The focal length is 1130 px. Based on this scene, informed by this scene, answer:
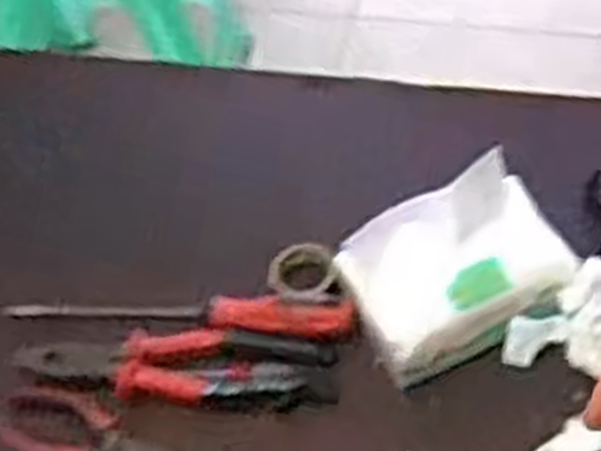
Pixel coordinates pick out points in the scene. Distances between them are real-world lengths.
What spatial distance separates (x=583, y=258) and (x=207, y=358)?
0.860 ft

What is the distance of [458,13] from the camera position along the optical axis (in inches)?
81.11

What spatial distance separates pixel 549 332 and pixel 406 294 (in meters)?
0.101

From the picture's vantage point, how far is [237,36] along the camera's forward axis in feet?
6.990

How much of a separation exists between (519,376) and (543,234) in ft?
0.318

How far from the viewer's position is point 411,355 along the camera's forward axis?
720 mm

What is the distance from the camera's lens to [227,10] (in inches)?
83.08

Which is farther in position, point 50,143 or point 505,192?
point 50,143

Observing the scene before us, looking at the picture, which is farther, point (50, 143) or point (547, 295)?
point (50, 143)

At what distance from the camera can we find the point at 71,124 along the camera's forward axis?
3.271 feet

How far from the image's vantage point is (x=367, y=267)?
0.738 m

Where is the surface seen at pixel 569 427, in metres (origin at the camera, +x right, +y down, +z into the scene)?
(0.172, 0.130, 0.706)

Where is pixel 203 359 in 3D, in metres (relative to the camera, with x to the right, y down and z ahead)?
(-0.064, 0.091, 0.780)

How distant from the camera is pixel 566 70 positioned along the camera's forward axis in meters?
1.963

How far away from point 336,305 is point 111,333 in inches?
6.15

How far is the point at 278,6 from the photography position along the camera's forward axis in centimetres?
210.1

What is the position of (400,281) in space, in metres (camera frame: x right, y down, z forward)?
(0.065, 0.036, 0.730)

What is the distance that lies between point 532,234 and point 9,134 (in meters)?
0.468

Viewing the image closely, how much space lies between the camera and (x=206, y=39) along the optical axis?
6.953 feet

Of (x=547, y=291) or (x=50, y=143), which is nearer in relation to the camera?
(x=547, y=291)
